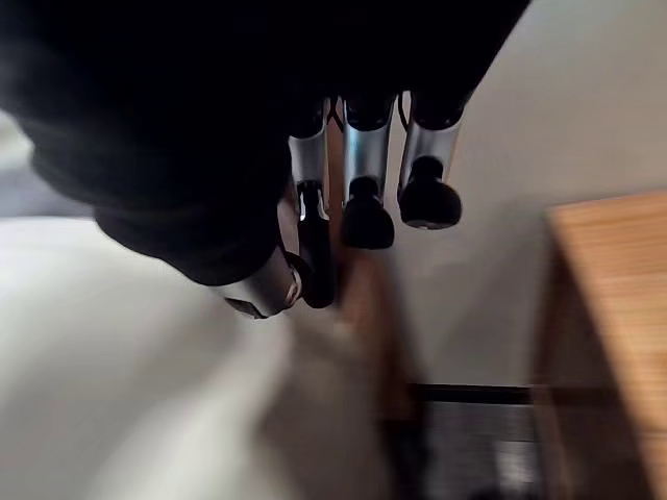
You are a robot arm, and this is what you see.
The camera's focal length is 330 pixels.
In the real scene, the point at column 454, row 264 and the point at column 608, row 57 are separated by 14.9 inches, point to point.
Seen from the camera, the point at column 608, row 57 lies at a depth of 16.7 inches.
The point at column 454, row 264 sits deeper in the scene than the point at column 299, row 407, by 19.1 inches.
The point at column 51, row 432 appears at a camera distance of 5.9 inches.
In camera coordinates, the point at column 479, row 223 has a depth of 23.8 inches.
